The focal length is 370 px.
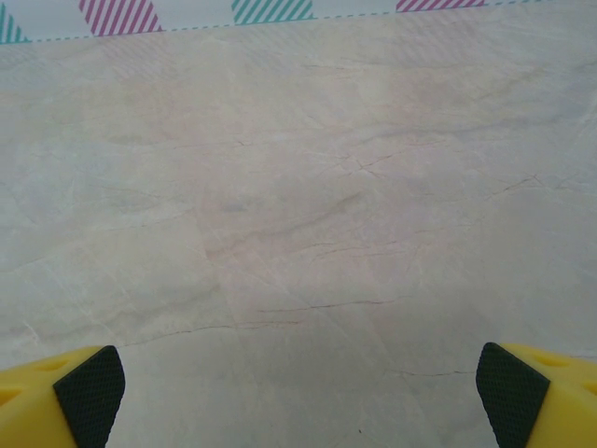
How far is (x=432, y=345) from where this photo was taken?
15.9 cm

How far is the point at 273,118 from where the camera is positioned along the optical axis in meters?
0.274

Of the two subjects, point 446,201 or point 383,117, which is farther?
point 383,117

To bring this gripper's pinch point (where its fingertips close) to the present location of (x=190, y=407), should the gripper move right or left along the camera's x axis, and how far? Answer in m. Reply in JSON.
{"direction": "left", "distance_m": 0.045}

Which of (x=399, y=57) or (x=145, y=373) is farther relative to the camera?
(x=399, y=57)

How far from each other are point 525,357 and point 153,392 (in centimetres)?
14.5

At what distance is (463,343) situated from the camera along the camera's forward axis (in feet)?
0.517

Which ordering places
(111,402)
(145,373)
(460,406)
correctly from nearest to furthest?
(111,402)
(460,406)
(145,373)

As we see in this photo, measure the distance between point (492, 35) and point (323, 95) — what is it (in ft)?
0.539

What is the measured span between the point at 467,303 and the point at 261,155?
15.5 cm

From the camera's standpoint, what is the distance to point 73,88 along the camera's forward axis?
1.106 feet

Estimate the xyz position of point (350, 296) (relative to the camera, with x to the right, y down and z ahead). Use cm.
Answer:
(2.7, 3.4, 17.8)

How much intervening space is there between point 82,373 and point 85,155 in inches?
9.39

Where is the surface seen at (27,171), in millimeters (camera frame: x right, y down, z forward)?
(-196, -40, 267)

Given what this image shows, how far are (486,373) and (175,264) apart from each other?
15.9cm

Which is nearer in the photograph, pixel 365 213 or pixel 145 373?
pixel 145 373

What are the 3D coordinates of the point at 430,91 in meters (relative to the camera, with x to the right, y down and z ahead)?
(0.102, -0.100, 0.272)

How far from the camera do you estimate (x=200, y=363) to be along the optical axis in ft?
0.541

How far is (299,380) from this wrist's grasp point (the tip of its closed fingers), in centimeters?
7.0

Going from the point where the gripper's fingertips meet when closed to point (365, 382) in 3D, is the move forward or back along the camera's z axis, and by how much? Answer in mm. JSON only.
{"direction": "forward", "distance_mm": 60}

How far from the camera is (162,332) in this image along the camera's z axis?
0.176 m

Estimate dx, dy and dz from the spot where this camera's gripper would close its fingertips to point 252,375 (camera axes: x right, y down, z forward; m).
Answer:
(-0.020, 0.030, 0.066)

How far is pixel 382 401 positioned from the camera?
0.147m

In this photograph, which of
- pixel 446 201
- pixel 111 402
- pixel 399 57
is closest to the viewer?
pixel 111 402

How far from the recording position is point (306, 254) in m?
0.196

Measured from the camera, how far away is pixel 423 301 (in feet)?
0.563

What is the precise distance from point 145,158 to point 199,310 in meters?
0.133
